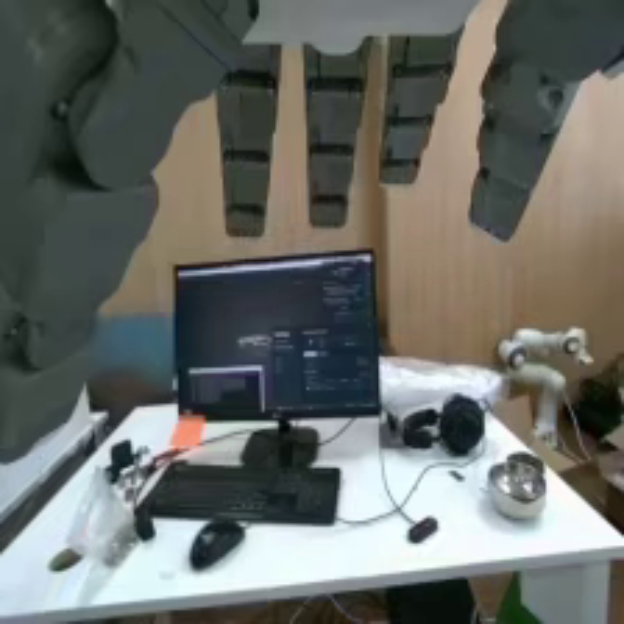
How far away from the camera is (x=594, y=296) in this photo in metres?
2.733

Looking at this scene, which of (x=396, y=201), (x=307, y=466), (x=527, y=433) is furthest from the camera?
(x=396, y=201)

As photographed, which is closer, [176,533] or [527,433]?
[176,533]

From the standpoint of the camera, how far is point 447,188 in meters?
2.515

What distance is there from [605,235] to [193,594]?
3.165 meters

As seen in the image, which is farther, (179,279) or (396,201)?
(396,201)

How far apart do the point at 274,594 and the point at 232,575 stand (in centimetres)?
8.2

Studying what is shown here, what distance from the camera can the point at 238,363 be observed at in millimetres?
1022

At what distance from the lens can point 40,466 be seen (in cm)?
103.0

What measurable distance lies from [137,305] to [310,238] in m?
1.284

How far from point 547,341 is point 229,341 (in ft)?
7.448

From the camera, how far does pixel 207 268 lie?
1.031m

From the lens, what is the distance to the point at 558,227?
2654mm

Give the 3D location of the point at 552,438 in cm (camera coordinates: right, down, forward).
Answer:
(156.5, 63.9, 250.2)

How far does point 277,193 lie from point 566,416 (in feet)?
8.099

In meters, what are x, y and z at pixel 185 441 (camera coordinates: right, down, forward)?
(-0.336, 0.254, 0.979)

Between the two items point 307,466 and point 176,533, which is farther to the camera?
point 307,466

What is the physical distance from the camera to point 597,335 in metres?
2.760

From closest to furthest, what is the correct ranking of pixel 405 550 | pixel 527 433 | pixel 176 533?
pixel 405 550, pixel 176 533, pixel 527 433

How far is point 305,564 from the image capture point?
2.280 feet

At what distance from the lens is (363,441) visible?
1.065m

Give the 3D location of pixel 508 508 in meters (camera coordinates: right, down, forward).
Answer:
(0.384, 0.298, 0.756)
